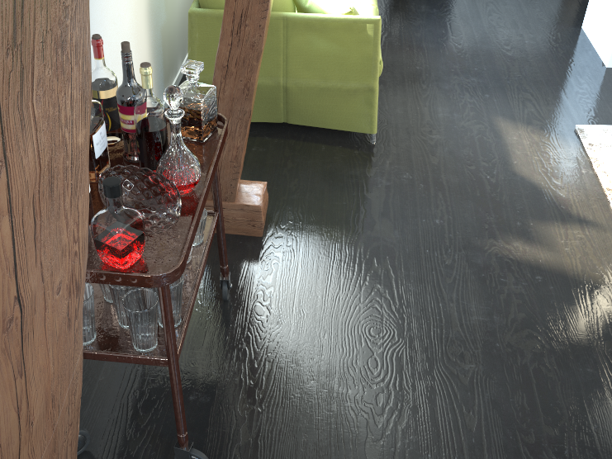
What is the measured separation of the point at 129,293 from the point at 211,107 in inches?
23.3

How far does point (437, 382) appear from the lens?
233 cm

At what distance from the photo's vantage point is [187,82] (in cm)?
205

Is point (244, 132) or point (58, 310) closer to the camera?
point (58, 310)

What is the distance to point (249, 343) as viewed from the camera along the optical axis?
2.42 metres

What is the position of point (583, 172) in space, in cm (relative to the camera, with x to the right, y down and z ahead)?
(125, -26, 338)

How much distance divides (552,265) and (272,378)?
3.97 ft

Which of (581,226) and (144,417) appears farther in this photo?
(581,226)

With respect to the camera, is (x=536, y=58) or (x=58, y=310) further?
(x=536, y=58)

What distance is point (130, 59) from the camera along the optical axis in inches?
71.3

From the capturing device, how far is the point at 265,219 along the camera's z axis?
116 inches

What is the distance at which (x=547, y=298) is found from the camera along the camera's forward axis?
8.78ft

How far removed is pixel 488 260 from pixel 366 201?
58 cm

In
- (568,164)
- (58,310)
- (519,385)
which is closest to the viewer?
(58,310)

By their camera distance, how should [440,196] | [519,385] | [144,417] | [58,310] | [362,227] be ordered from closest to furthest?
[58,310] < [144,417] < [519,385] < [362,227] < [440,196]

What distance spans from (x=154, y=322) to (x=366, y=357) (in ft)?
2.82

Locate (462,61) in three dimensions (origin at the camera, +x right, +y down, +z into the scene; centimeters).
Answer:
(91, -98, 432)

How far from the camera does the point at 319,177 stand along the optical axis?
128 inches

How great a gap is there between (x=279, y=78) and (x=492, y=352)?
5.24ft

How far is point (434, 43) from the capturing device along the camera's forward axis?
4.52m

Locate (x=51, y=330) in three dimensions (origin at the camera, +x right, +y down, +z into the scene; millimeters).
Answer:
(-142, 56, 401)

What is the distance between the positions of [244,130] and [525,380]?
1.26m

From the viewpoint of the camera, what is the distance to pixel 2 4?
25 cm
